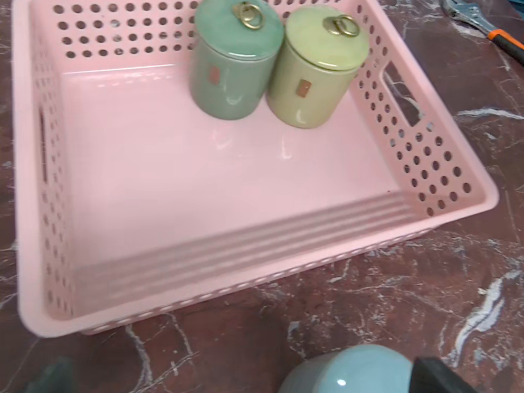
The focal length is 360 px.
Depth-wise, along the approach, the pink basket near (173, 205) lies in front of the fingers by 8.0 inches.
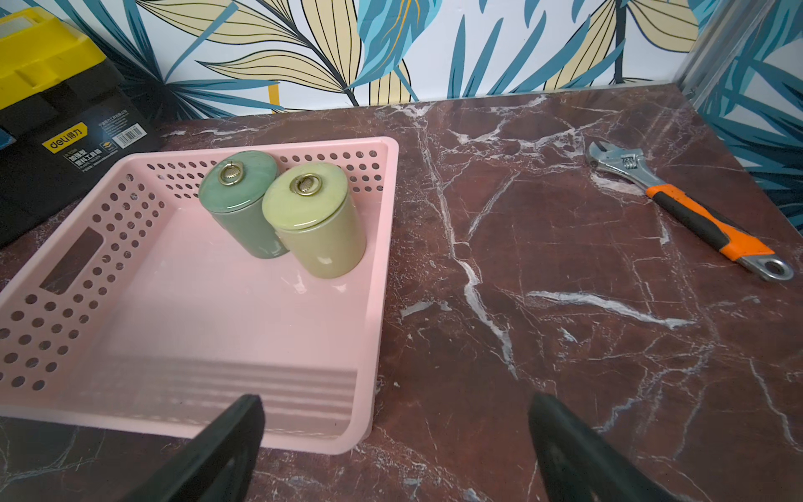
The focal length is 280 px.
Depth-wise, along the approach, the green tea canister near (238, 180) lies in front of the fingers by 7.9 inches.
